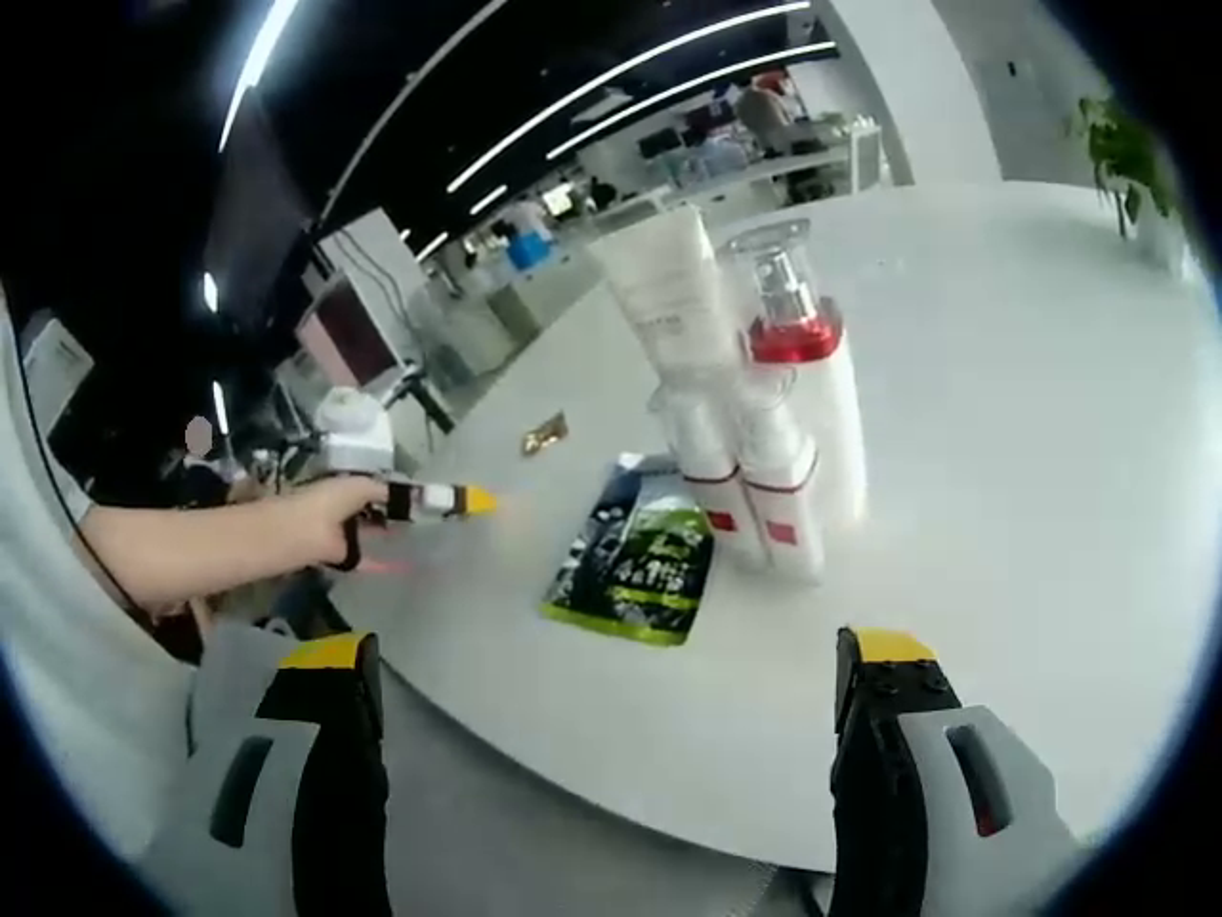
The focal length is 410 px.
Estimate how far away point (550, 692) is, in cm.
22.2
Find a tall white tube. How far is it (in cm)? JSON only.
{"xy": [671, 291], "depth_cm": 15.9}
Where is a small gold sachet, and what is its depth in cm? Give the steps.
Pixel: (547, 432)
Endpoints: (519, 451), (566, 422)
Size in the image = sqrt((566 - 519)^2 + (451 - 422)^2) = 55 px
Physical size: about 7.0 cm
Distance = focal length * physical size / size in the image = 410 * 7.0 / 55 = 52.2 cm
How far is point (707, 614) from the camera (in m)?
0.214
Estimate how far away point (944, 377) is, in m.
0.231
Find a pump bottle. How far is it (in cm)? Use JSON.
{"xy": [799, 362], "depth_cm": 14.1}
